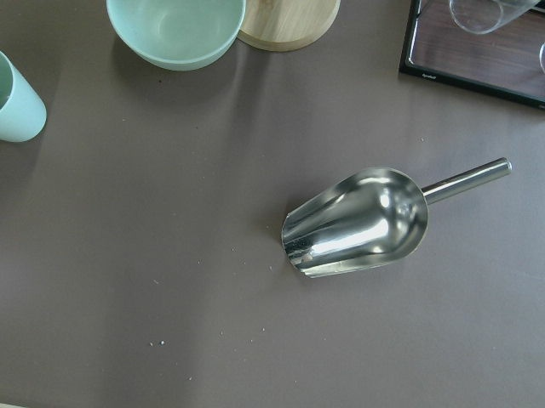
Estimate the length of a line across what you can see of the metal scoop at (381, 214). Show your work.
Actual span ≈ 24.0 cm
Edge pixels: (285, 249), (510, 169)
Span in pixels = √((510 − 285)² + (249 − 169)²) = 239 px
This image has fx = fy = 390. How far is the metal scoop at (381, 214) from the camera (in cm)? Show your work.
Depth = focal length × actual span / span in pixels = 390 × 24.0 / 239 = 39.2 cm
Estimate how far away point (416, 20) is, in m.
0.465
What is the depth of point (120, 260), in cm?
40.3
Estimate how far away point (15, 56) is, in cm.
42.1
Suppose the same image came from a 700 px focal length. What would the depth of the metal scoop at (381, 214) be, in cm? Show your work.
Depth = focal length × actual span / span in pixels = 700 × 24.0 / 239 = 70.3 cm
